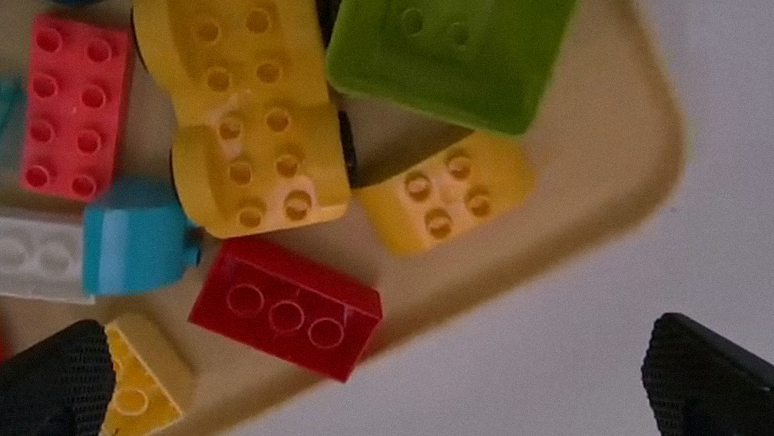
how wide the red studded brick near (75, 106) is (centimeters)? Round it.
3
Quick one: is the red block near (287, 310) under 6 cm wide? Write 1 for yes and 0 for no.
1
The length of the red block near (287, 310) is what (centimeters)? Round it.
6
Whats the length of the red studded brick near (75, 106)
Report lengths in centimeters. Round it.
6
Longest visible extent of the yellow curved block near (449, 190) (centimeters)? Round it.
6
